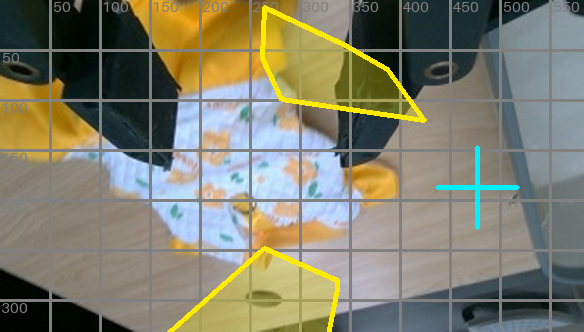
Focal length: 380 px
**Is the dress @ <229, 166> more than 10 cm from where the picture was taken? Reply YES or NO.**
YES

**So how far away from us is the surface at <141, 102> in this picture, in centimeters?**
8.4 cm

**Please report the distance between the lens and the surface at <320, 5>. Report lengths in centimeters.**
22.6 cm

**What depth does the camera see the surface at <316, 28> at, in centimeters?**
23.6 cm

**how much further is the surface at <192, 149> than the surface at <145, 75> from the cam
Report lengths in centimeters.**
19.4 cm

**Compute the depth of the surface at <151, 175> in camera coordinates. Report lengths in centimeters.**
30.9 cm

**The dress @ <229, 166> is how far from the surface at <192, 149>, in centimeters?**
3.0 cm

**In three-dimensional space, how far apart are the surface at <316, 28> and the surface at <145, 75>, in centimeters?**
17.1 cm

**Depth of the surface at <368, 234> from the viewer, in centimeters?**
38.8 cm

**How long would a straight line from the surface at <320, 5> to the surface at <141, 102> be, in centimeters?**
17.1 cm

